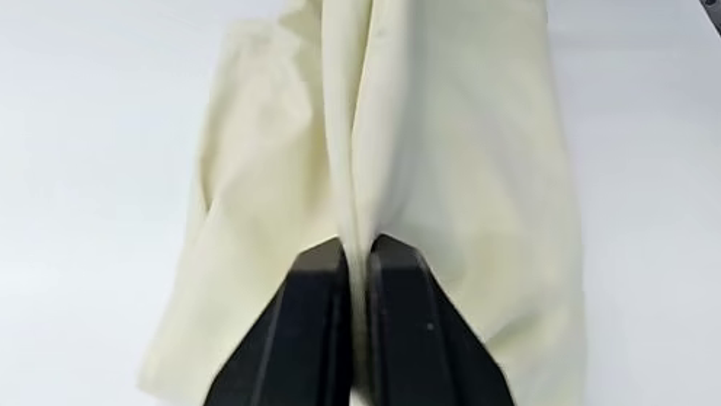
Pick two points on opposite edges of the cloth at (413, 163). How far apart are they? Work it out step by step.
True span ≈ 18.6 cm
Opposite edges: (208, 120), (573, 198)
Span in pixels = √((573 − 208)² + (198 − 120)²) = 373 px
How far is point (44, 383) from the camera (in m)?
0.174
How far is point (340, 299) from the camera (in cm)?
7.2
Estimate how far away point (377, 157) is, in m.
0.094
